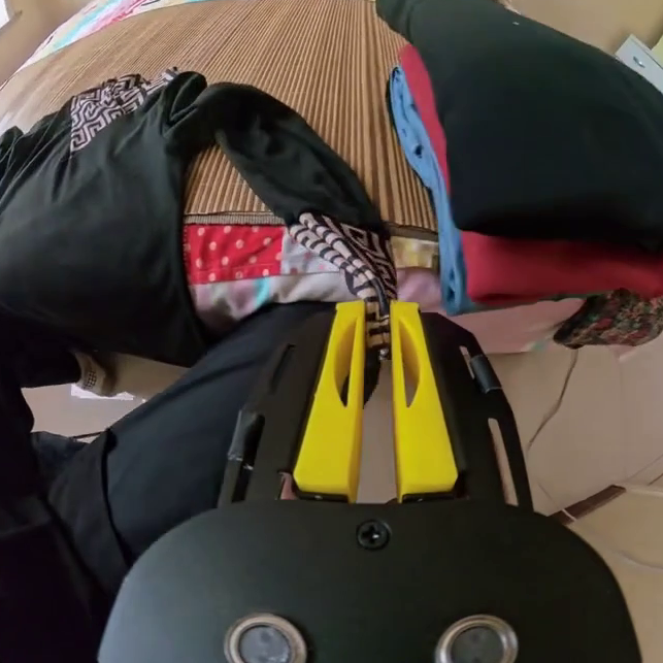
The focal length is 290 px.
how far away is the surface at column 242, row 77 from the camera in this shot
Round it.
Answer: approximately 36 centimeters
closer one? the surface at column 194, row 263 / the surface at column 298, row 462
Answer: the surface at column 298, row 462
Is the surface at column 324, row 90 farther from the camera than the surface at column 157, row 148, or is it the other way around?
Answer: the surface at column 324, row 90
Report the depth value at the surface at column 142, row 207. Round it.
Answer: approximately 29 centimeters
How far into the scene is the surface at column 213, row 315, counting from the camera? Round it.
Answer: approximately 34 centimeters
I want to know how far the surface at column 157, row 148 is from the surface at column 324, row 90. Round it.
Answer: approximately 27 centimeters
